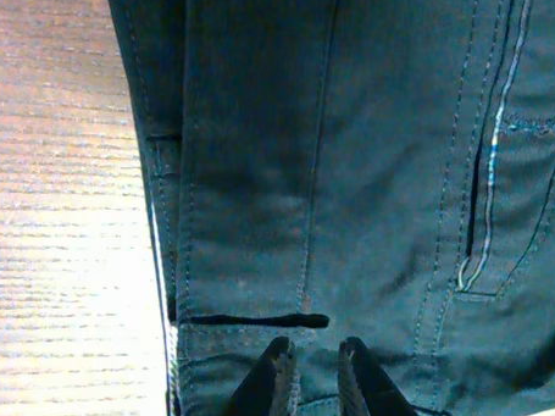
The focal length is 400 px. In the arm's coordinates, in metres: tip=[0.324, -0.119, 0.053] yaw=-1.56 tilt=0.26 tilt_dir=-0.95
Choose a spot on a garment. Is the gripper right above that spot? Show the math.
Garment: at (395, 142)
Going straight down, the gripper lands at: (283, 262)
Gap right in the image ≈ 0.041 m
Gap up in the image ≈ 0.044 m
Image right, in the arm's axes = (cos(yaw), sin(yaw)) = (cos(-1.56), sin(-1.56)) = (0.011, -1.000)
Image up, in the arm's axes = (-sin(yaw), cos(yaw)) = (1.000, 0.011)
Move = gap right × image right + gap up × image up = 0.041 × (0.011, -1.000) + 0.044 × (1.000, 0.011) = (0.044, -0.041) m
New position = tip + move = (0.324, -0.119) + (0.044, -0.041) = (0.368, -0.160) m
Length of the move = √(0.044² + (-0.041)²) = 0.060 m
Lined up (within 0.02 m)? 0.060 ≥ 0.02, so no
